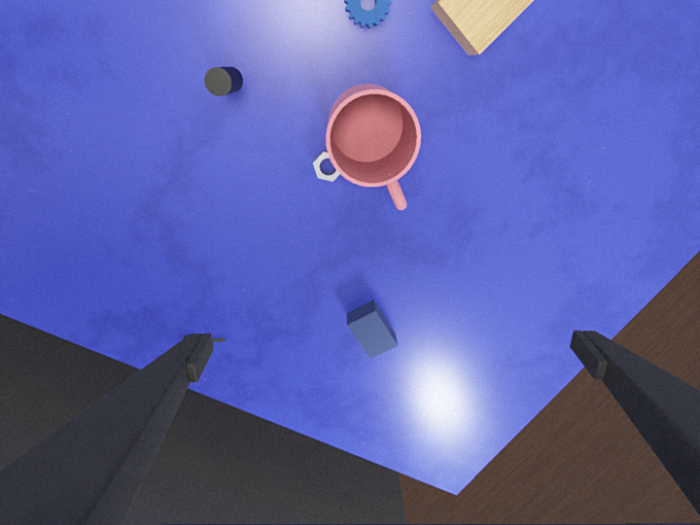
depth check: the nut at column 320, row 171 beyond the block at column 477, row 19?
yes

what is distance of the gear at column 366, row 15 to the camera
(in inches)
It's roughly 14.0 in from the lens.

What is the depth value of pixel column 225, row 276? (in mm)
Estimated at 471 mm.

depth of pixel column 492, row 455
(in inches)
It's about 23.6 in away.

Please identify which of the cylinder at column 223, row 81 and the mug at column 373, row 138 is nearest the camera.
That would be the cylinder.

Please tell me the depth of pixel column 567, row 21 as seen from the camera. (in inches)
The depth is 14.8 in.

